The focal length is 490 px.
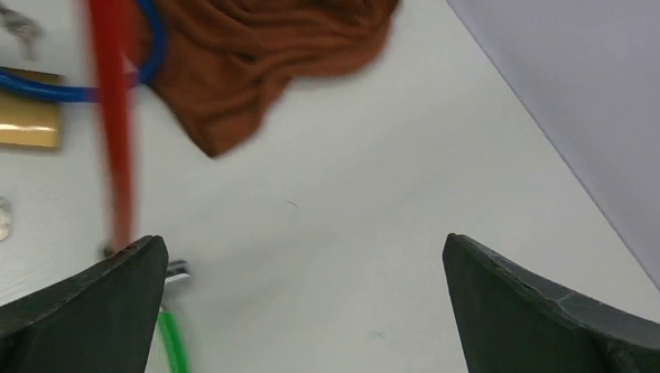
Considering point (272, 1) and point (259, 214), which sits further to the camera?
point (272, 1)

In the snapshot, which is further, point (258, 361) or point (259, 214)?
point (259, 214)

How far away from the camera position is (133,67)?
419mm

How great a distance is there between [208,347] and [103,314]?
276mm

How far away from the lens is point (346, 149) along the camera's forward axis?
1.630ft

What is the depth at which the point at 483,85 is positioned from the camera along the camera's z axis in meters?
0.65

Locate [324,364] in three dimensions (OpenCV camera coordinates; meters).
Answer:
(-0.005, 0.145, 0.392)

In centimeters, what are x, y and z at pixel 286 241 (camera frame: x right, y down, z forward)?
(-3.8, 4.8, 42.3)

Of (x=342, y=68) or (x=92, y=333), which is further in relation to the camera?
(x=342, y=68)

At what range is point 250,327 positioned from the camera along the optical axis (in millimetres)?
378

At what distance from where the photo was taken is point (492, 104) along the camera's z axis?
2.095 feet

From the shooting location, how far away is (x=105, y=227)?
358mm

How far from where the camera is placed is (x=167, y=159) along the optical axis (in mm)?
403

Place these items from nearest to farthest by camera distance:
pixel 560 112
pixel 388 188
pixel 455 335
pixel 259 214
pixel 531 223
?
pixel 259 214 < pixel 455 335 < pixel 388 188 < pixel 531 223 < pixel 560 112

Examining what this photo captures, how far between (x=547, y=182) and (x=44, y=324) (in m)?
0.63

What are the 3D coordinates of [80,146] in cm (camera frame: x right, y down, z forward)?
(-19.8, -3.2, 37.5)

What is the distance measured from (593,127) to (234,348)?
0.54m

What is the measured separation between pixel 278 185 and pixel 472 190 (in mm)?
236

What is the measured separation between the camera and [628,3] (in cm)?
56.8

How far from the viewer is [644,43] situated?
1.876 ft

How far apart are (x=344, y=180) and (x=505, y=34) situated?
1.221 feet

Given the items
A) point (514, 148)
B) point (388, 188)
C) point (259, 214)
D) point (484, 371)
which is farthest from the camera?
point (514, 148)

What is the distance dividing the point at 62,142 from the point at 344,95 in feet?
0.92
